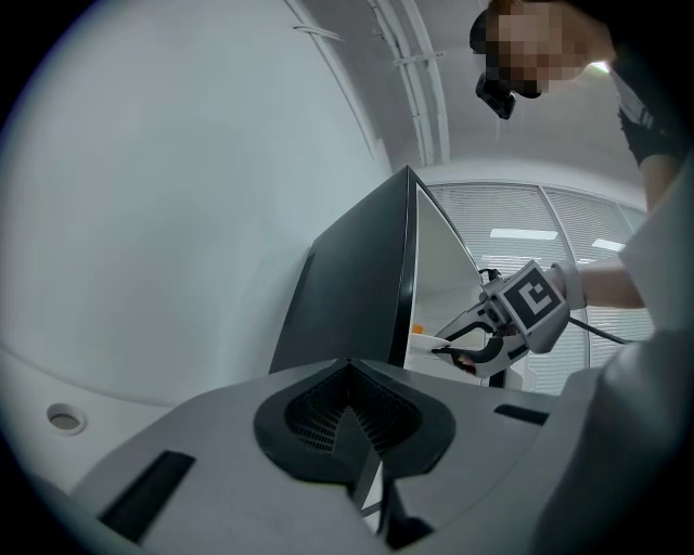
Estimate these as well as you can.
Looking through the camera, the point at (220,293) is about 27.5 cm away.
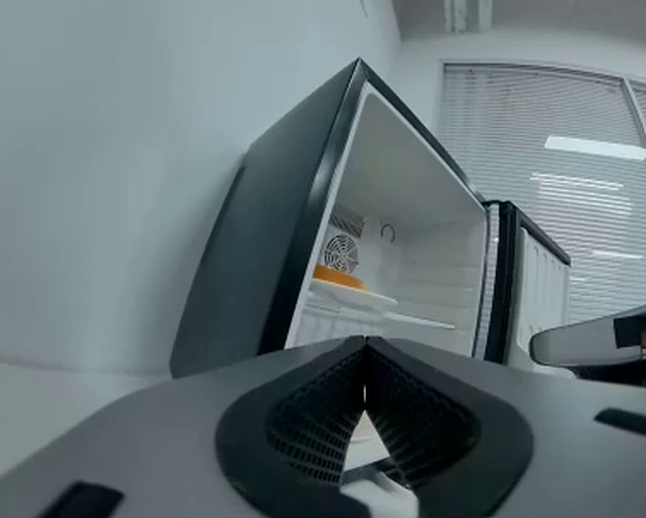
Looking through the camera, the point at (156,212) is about 39.8 cm away.
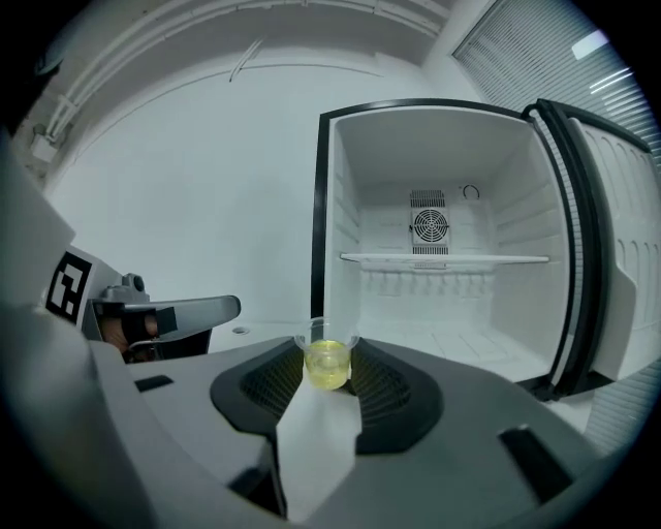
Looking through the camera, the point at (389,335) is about 32.1 cm away.
